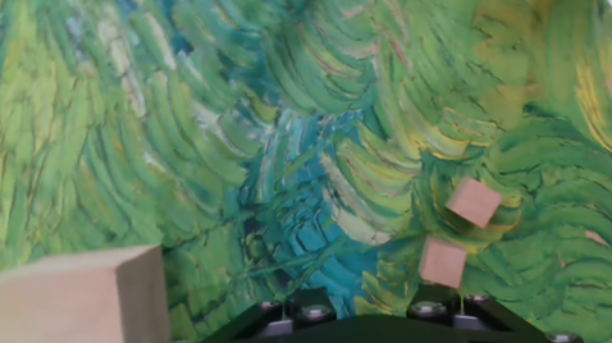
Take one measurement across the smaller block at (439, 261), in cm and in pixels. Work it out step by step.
True size ~ 2.2 cm
Endpoints: (421, 257), (462, 267)
Size in the image = sqrt((462 - 421)**2 + (267 - 257)**2) = 42 px
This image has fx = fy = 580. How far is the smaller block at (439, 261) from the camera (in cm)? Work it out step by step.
Distance from the camera = focal length * true size / size in the image = 580 * 2.2 / 42 = 30.4 cm
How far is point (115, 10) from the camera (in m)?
0.314
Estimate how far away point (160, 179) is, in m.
0.314
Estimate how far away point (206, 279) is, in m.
0.315
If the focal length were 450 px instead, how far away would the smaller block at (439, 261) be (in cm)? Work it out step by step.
Distance from the camera = focal length * true size / size in the image = 450 * 2.2 / 42 = 23.6 cm
